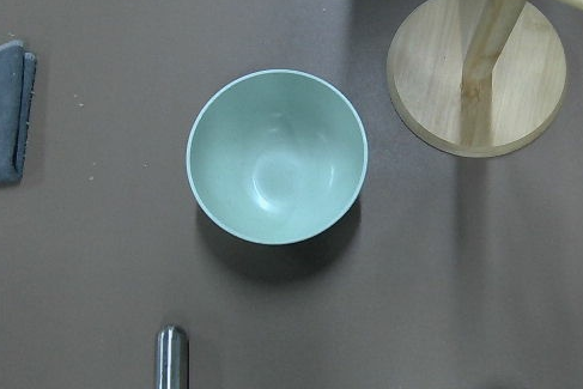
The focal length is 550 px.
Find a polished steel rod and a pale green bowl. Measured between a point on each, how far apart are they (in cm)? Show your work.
Polished steel rod: pixel (171, 360), depth ~ 42.1 cm
Pale green bowl: pixel (278, 143), depth ~ 45.8 cm
Offset in the image plane ~ 18.8 cm
Depth offset = 45.8 - 42.1 = 3.7 cm
Distance = sqrt(offset in the image plane**2 + depth offset**2) = sqrt(18.8**2 + 3.7**2) = 19.2 cm
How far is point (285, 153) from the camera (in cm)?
45.8
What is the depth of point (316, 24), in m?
0.486
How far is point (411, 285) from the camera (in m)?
0.441
